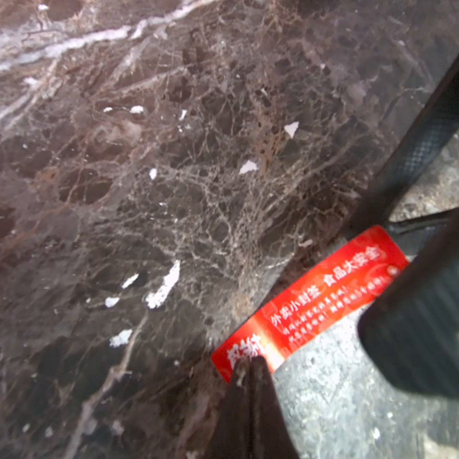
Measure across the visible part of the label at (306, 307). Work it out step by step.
Real span: about 2.0 cm
Edges: (291, 285), (323, 331)
Apparent span = sqrt((323 - 291)^2 + (331 - 285)^2) = 56 px
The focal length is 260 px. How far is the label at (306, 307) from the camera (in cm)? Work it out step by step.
Depth = focal length * real span / apparent span = 260 * 2.0 / 56 = 9.3 cm
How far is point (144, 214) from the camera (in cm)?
10.4
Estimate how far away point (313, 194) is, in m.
0.115
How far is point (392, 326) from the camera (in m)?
0.045
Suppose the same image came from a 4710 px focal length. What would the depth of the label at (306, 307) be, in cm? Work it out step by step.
Depth = focal length * real span / apparent span = 4710 * 2.0 / 56 = 168.2 cm
